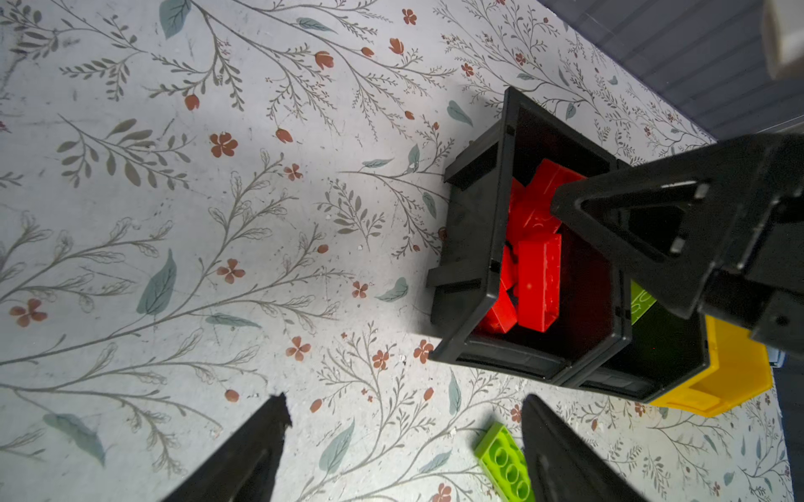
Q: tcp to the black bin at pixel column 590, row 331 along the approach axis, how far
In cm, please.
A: 9.9 cm
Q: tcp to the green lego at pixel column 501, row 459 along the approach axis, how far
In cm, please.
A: 6.6 cm
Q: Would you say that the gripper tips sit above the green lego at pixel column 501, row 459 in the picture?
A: yes
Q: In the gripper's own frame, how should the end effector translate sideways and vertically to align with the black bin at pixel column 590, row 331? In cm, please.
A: right 14.0 cm; down 5.7 cm
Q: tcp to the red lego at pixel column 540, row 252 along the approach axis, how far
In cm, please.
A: 12.1 cm
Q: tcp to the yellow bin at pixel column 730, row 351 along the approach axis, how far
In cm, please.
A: 15.8 cm
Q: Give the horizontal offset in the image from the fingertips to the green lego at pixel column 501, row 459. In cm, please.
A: right 7.8 cm
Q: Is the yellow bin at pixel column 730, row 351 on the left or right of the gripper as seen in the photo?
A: right
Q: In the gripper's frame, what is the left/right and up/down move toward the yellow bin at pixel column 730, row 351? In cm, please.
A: right 34.8 cm; down 13.6 cm
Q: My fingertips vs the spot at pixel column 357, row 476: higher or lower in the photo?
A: higher
